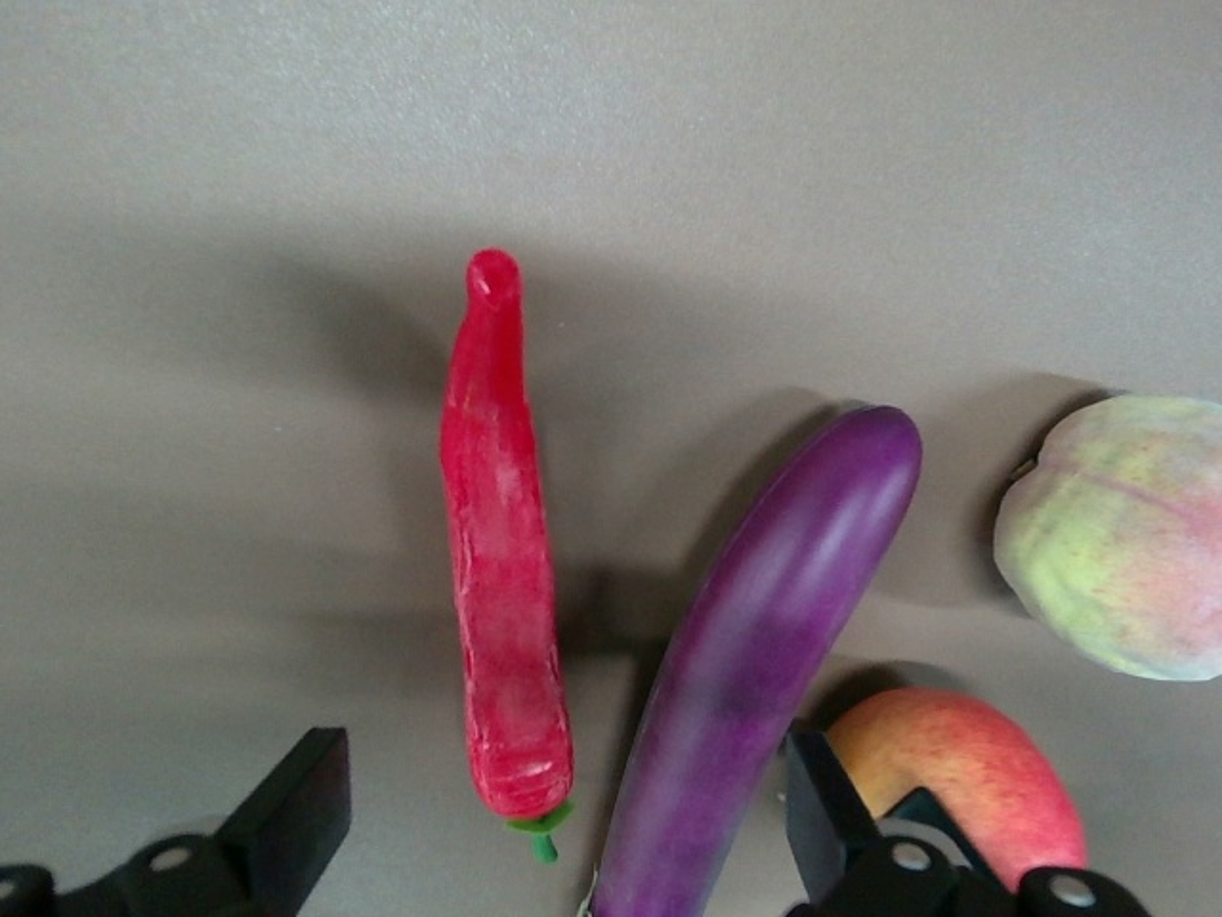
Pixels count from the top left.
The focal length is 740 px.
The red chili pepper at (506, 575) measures 2.5 centimetres across.
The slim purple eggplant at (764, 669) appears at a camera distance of 18.9 centimetres.
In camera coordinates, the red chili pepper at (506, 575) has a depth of 18.7 centimetres.
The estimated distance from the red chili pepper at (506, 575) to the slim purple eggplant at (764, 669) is 7.0 centimetres.
